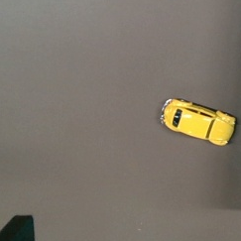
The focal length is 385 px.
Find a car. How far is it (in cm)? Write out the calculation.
Pixel: (198, 124)
Endpoints: (162, 110), (233, 132)
Size in the image = √((233 − 162)² + (132 − 110)²) = 74 px
True size ≈ 10.9 cm
Depth = focal length × true size / size in the image = 385 × 10.9 / 74 = 56.7 cm
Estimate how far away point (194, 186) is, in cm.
59.9
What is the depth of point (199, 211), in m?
0.61
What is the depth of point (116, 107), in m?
0.58
